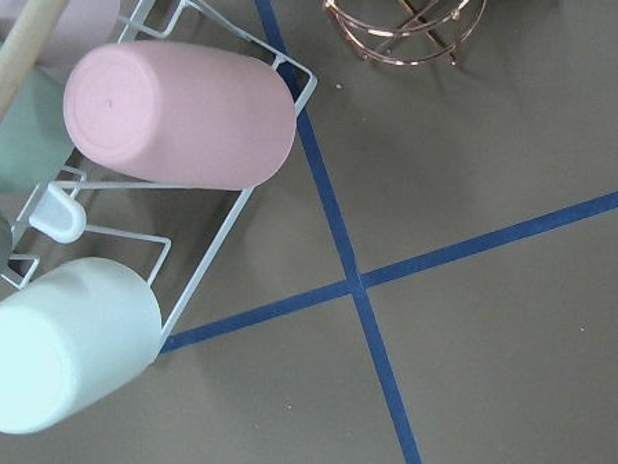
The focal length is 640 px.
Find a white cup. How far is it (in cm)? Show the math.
Position in the image: (77, 333)
Opposite edges: (22, 289), (90, 403)
Size in pixels = √((90 − 22)² + (403 − 289)²) = 133 px
Actual size ≈ 5.9 cm
Distance = focal length × actual size / size in pixels = 640 × 5.9 / 133 = 28.4 cm
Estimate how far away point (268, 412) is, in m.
0.42
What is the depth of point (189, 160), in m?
0.29
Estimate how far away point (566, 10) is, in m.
0.40
